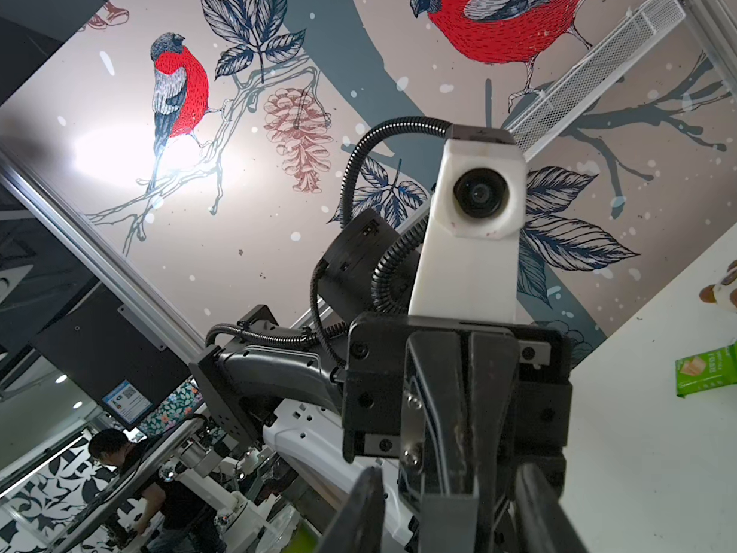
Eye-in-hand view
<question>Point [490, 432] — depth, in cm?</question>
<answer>12 centimetres.</answer>
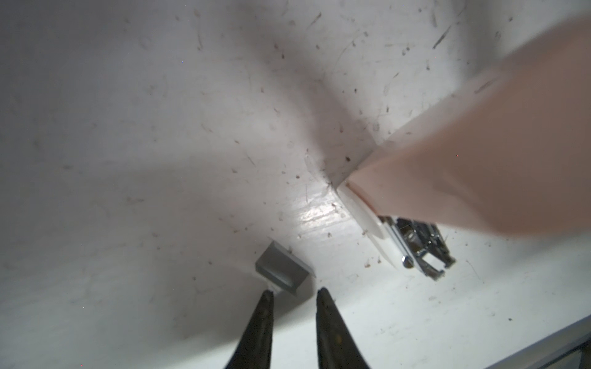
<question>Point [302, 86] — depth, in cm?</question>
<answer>8 centimetres.</answer>
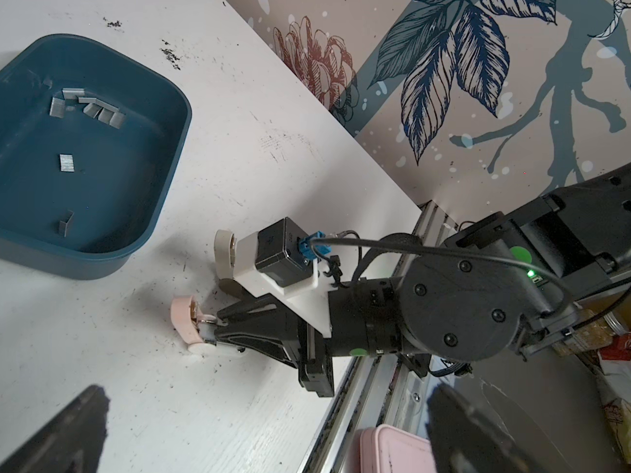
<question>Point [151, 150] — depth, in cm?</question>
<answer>38 centimetres.</answer>
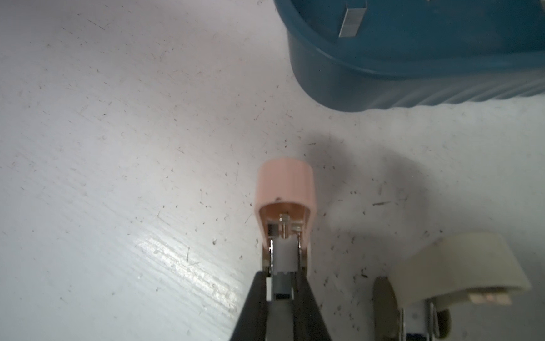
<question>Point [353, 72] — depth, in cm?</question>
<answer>8 centimetres.</answer>
